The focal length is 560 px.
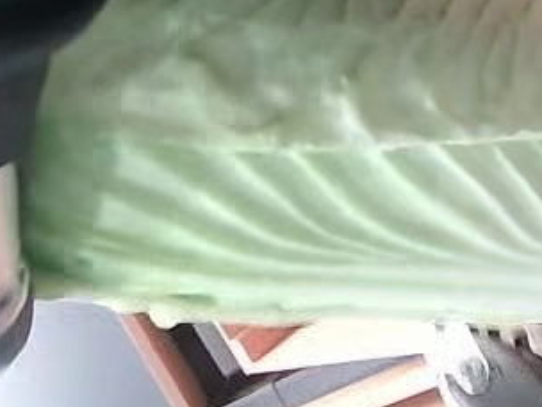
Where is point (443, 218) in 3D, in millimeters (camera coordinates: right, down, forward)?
(32, 3, 105)

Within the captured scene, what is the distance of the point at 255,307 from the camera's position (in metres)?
0.111

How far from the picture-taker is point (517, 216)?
10.5cm

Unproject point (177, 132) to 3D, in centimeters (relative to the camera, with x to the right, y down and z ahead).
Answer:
(-1.5, -1.2, 9.3)

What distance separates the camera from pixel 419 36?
4.27 inches

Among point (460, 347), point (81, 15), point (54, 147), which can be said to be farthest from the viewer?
point (460, 347)

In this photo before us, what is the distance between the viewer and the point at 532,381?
0.625ft

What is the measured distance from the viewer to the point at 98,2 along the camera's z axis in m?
0.068

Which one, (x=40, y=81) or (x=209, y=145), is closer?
(x=40, y=81)

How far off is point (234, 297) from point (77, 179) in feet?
0.116

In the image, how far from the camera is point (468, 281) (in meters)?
0.112

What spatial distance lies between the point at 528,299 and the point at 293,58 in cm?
6.8

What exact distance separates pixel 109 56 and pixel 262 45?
0.089 ft

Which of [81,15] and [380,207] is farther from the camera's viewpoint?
[380,207]

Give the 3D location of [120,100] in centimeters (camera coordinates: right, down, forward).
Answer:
(-2.4, -1.7, 9.0)

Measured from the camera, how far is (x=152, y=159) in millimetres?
93

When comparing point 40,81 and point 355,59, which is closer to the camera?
point 40,81

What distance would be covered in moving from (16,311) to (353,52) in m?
0.075

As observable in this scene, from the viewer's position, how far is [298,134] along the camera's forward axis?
0.341 feet

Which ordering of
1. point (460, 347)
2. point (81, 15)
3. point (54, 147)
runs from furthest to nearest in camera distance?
point (460, 347), point (54, 147), point (81, 15)

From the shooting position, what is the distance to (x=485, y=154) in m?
0.106

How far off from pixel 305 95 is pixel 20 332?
6.3 cm
